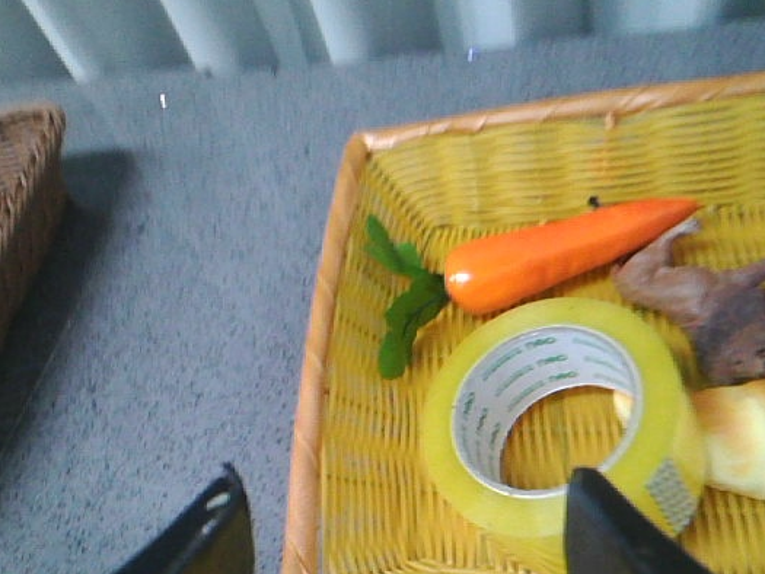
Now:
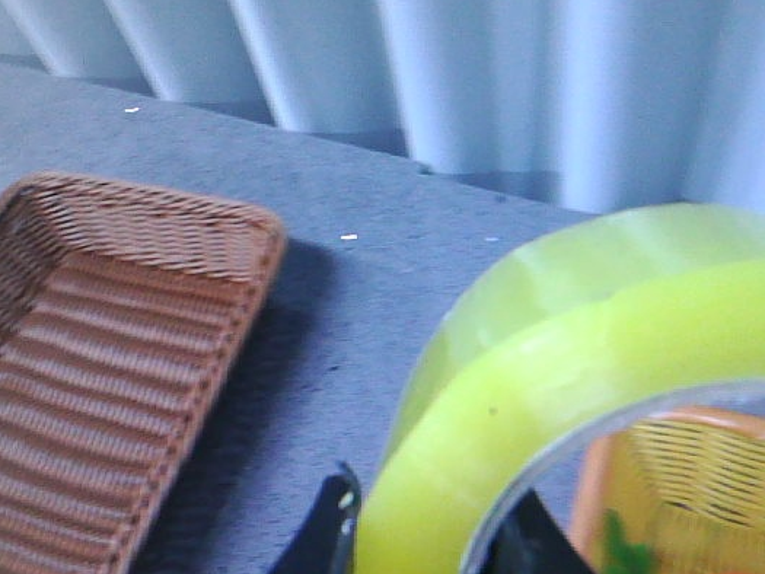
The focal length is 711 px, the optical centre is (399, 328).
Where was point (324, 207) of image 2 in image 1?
[119, 122]
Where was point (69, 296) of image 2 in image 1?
out of view
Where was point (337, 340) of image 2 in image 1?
[141, 210]
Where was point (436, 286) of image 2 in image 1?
[226, 147]
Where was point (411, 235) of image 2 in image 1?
[200, 119]
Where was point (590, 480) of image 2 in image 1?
[342, 195]
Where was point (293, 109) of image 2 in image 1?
[78, 54]
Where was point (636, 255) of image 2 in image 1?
out of view
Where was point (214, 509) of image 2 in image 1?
[40, 362]
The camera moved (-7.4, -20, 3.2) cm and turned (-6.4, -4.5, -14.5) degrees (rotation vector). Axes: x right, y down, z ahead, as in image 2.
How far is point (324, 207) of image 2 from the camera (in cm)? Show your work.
Same point in image 1: (119, 122)
Lens distortion: small
Without the rotation = (119, 122) rotated by (6.4, 4.5, 14.5) degrees = (241, -19)
Parallax in y = -19 - 207 = -226 px
Pixels from centre = -19 - 328 = -347 px
Depth = (focal length * move down - pixels from centre * move ahead) / parallax = (711 * (-20) - (-347) * 3.2) / (-226) = (-14220 - (-1110.4)) / (-226) = -13109.6 / (-226) = 58.0 cm
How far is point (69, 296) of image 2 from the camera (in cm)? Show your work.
Same point in image 1: out of view, so can't triangulate
Estimated depth ~ 55.6 cm
